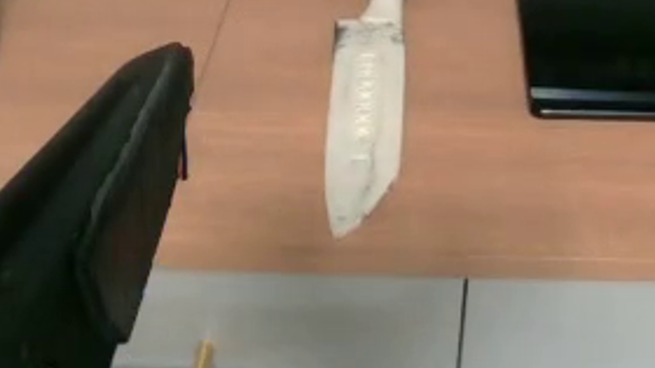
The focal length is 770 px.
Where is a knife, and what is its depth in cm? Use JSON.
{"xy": [361, 111], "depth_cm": 44.1}
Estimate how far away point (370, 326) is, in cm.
48.4
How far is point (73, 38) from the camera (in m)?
0.499
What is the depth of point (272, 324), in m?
0.474
